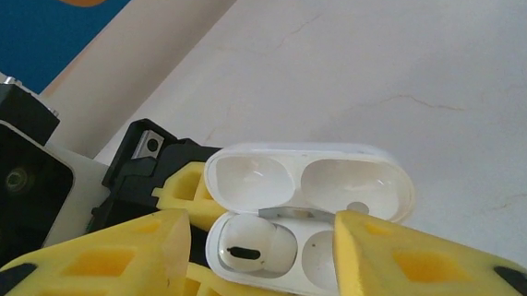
Treating the image as a 2D array with row 0 at the bottom, is the white earbud @ (253, 243) in a higher-numbered row than the lid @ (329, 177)?
no
Plotting raw top-origin pixel (x, y) centers on a standard y-up chart, which point sits nearer the chart's top, the white earbud @ (253, 243) or the lid?
the white earbud
